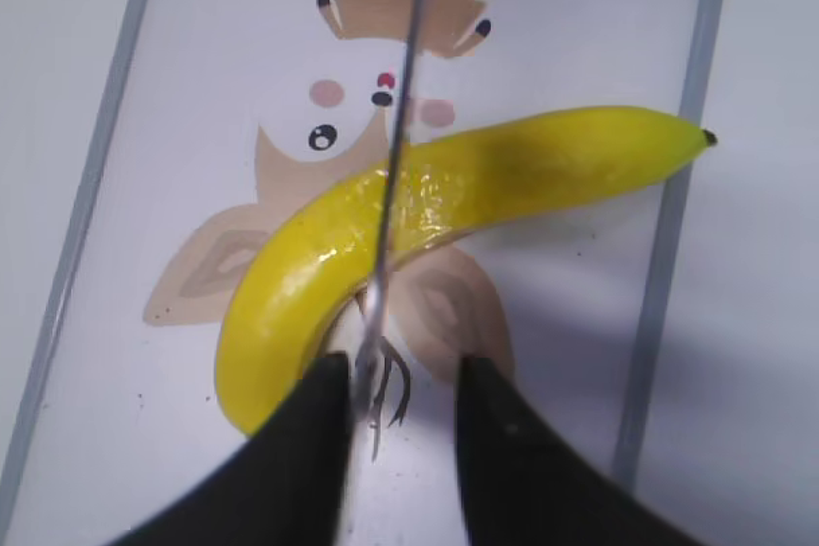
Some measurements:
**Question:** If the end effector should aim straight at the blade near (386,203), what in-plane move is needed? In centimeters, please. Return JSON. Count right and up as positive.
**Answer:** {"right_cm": -0.4, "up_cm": 0.7}

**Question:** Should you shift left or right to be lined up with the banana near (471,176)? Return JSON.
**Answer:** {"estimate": "right"}

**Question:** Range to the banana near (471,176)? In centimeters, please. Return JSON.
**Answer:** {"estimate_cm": 20.7}

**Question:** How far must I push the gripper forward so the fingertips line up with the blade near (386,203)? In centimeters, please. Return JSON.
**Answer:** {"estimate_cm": 9.9}

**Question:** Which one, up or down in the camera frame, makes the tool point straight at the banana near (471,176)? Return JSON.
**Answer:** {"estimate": "up"}

